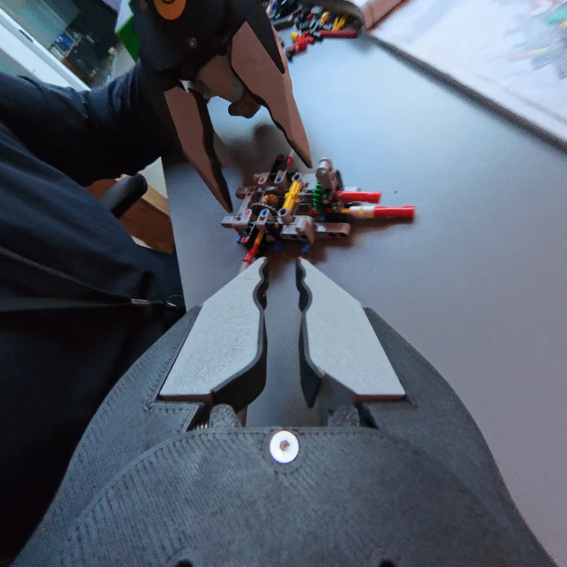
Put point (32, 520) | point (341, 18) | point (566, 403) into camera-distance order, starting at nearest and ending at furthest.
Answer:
point (566, 403) < point (32, 520) < point (341, 18)

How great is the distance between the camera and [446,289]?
0.130 meters

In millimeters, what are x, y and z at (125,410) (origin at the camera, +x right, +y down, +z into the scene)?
(-40, 32, 60)

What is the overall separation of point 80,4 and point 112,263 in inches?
248.58

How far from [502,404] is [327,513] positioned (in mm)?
108

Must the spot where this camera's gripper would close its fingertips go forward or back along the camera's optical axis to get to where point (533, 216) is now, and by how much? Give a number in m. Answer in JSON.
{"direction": "back", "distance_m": 0.030}

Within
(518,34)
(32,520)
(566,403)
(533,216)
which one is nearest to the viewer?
(566,403)

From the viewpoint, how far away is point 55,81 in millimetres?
3402

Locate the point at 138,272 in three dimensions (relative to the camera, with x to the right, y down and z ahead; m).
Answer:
(-0.176, -0.013, 0.288)

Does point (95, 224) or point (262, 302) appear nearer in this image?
point (262, 302)

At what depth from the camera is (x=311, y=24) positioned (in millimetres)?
293

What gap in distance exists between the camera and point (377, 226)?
0.163m

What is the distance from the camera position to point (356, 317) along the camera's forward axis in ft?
0.297

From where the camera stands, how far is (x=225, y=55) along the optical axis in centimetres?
18.2

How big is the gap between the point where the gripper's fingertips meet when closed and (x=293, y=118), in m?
0.113

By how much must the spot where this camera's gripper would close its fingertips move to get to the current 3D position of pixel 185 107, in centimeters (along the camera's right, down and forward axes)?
(-7.8, -12.6, 3.7)

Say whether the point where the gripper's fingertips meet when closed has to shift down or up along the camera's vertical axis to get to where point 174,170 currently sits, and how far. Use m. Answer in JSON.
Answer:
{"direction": "up", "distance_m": 0.150}

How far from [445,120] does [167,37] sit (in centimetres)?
20.8

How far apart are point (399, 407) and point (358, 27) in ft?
1.175

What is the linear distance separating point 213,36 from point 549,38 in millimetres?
217

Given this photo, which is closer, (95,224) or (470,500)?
(470,500)

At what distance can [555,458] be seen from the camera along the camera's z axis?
0.092m

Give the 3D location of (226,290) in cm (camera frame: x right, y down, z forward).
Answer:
(-2.5, 0.3, 10.5)

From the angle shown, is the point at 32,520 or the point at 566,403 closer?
the point at 566,403

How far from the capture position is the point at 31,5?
365.8 centimetres

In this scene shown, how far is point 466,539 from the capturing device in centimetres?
3.9

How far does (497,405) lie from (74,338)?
298mm
